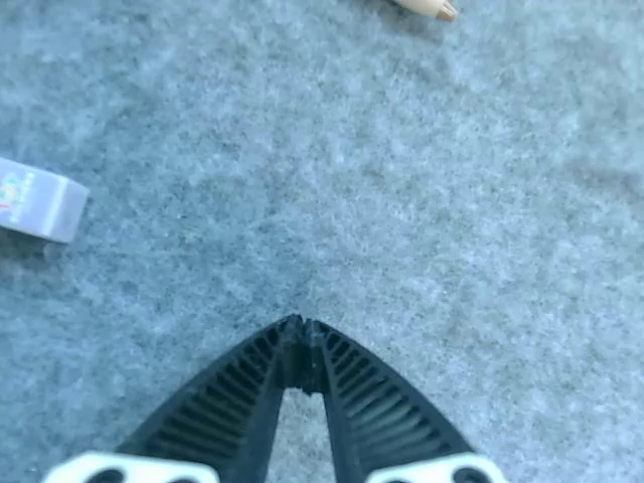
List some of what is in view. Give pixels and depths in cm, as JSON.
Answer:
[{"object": "small block", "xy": [39, 199], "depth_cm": 11.0}]

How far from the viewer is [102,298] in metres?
0.125

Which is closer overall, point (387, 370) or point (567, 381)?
point (387, 370)

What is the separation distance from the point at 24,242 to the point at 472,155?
0.441 ft

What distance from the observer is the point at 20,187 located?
0.109 meters

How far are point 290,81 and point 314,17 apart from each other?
23 millimetres

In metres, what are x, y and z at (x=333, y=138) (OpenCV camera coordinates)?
(0.000, -0.032, 0.141)

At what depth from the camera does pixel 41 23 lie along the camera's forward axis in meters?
0.129

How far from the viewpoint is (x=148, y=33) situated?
0.134 meters

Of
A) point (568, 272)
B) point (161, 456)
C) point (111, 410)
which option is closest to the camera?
point (161, 456)

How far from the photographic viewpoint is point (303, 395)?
0.128 m

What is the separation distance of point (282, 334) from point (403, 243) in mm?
49

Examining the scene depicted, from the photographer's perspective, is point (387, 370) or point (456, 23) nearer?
point (387, 370)

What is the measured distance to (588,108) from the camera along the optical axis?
15.9cm

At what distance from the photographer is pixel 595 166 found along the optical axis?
6.18 inches

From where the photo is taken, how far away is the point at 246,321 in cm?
13.1

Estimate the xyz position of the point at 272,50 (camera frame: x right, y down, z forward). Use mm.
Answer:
(-19, -59, 140)

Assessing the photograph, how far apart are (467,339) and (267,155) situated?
0.084 metres
